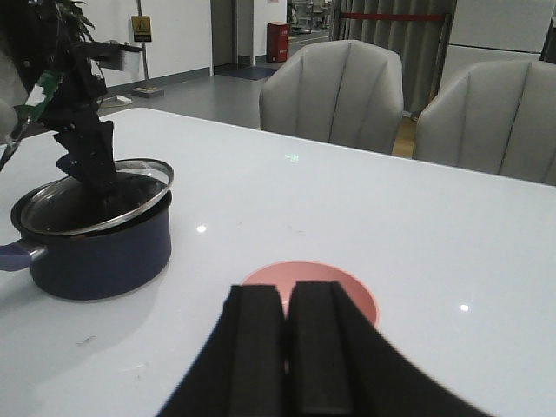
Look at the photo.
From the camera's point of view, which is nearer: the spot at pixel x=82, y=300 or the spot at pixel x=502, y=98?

the spot at pixel x=82, y=300

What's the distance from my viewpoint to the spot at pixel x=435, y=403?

approximately 6.8 cm

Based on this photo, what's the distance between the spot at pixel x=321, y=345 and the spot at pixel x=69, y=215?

approximately 43.4 cm

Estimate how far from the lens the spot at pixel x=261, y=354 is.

approximately 8.3 cm

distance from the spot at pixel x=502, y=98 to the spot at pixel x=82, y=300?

approximately 117.4 cm

